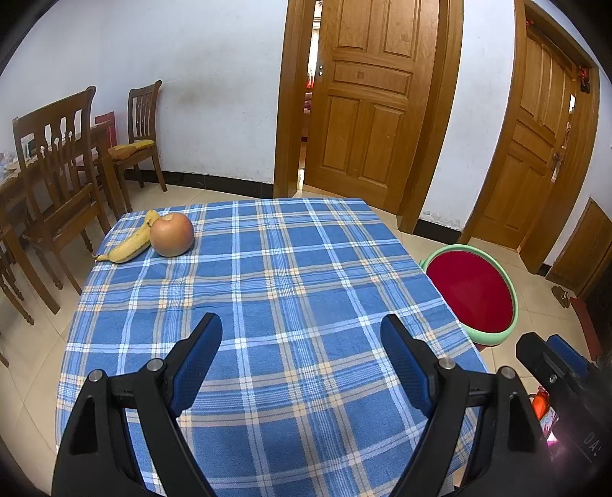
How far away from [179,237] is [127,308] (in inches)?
5.01

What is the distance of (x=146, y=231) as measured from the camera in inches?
12.81

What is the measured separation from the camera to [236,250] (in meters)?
0.359

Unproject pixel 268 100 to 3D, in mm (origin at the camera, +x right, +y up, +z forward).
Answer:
(-208, 903, 1176)

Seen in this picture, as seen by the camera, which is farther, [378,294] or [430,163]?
[430,163]

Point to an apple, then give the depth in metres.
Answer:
(171, 234), 0.299 metres

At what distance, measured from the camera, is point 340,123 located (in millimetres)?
1452

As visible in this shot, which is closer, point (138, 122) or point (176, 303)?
point (176, 303)

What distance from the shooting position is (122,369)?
0.182 m

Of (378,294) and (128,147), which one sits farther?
(128,147)

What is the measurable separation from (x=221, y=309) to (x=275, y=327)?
0.070m

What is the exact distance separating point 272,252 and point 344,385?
223 mm

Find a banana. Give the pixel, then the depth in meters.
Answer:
[128,244], 0.299 meters

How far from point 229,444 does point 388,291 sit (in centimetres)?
27.9

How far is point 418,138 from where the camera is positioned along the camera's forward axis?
1245 millimetres

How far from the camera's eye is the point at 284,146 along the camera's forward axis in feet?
4.387

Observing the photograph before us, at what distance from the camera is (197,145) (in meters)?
1.462

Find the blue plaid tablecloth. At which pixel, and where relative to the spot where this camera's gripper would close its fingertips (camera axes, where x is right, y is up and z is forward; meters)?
[276,290], offset (-0.035, -0.014, 0.175)

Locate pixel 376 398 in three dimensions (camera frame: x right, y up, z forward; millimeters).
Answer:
(76, -151, 202)

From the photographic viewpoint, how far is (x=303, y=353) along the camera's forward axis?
240 millimetres
